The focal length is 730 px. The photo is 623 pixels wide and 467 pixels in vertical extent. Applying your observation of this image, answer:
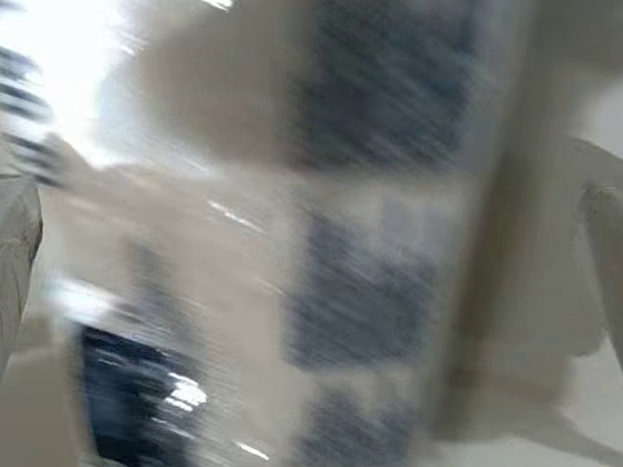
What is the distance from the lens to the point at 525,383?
216 mm

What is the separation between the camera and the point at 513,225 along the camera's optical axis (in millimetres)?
188

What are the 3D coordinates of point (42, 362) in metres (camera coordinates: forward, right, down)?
(0.263, -0.100, 0.048)

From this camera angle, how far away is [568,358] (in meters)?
0.21

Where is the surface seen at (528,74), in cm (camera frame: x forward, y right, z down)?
(16.6, 4.8, -3.5)

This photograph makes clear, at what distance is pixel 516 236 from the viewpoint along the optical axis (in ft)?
0.62

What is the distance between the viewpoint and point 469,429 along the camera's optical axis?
0.23 metres

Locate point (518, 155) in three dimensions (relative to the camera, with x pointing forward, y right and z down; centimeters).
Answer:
(17.7, 4.9, -1.8)

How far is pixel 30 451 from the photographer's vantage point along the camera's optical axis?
0.984 ft

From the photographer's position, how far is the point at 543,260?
19.2 cm

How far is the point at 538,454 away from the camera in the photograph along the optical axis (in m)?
0.23

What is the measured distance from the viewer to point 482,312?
205 mm
